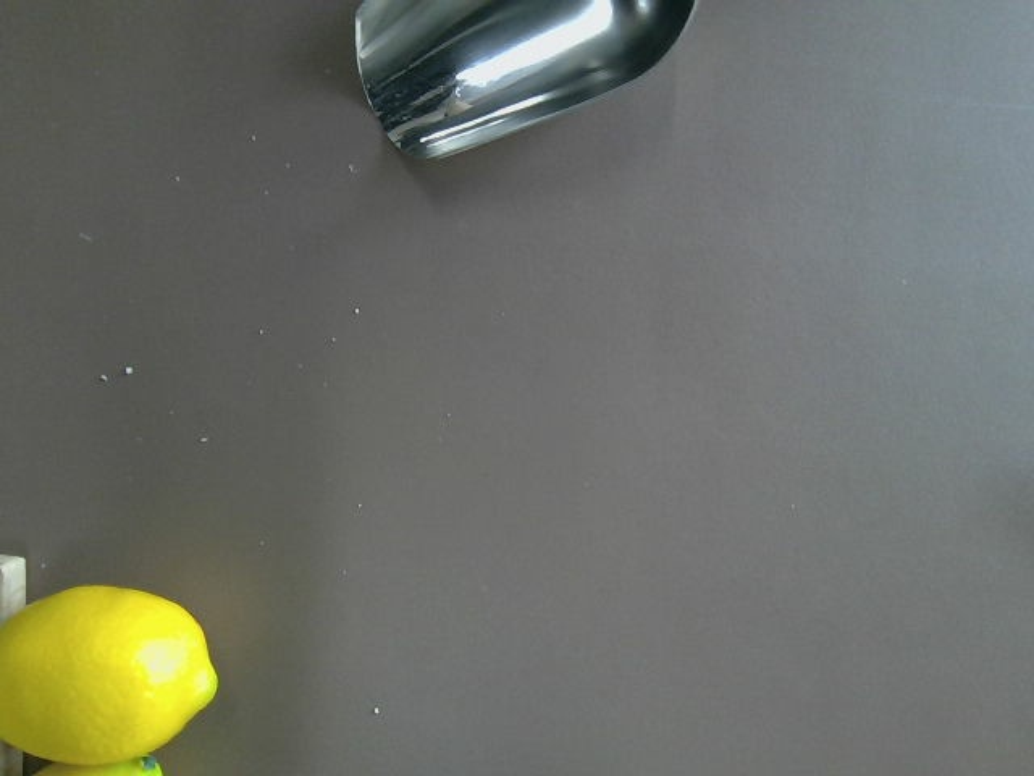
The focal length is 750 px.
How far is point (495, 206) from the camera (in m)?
0.336
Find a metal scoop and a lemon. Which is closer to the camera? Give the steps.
Metal scoop: at (458, 73), depth ≈ 31.0 cm
Lemon: at (105, 666), depth ≈ 27.9 cm
Depths: 27.9 < 31.0
Closer to the camera: lemon
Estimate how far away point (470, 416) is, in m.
0.339
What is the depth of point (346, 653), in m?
0.339
